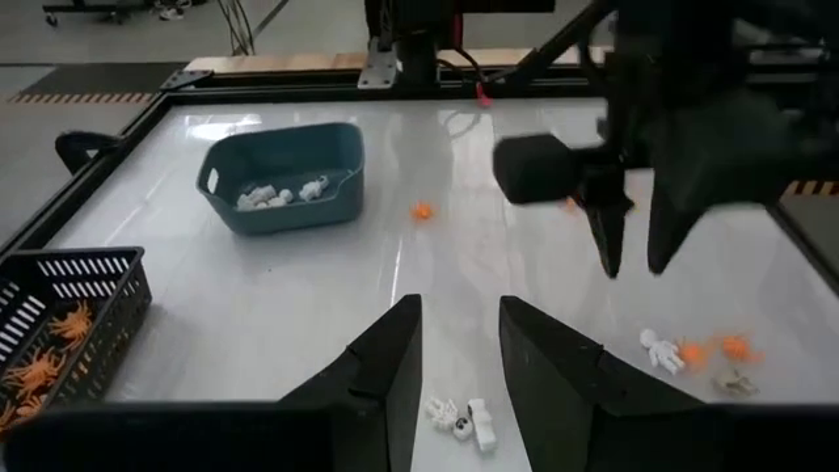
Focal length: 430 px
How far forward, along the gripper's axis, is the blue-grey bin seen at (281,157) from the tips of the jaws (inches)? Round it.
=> 15 inches
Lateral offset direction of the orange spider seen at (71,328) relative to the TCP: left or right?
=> left
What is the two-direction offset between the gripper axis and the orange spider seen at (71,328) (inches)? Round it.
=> 11 inches to the left; 5 inches down
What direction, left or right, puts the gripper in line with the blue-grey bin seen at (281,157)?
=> left
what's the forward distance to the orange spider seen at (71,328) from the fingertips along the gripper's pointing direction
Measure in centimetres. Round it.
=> 19 centimetres
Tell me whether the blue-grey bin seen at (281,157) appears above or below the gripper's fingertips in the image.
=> above
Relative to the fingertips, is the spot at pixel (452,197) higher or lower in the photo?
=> higher
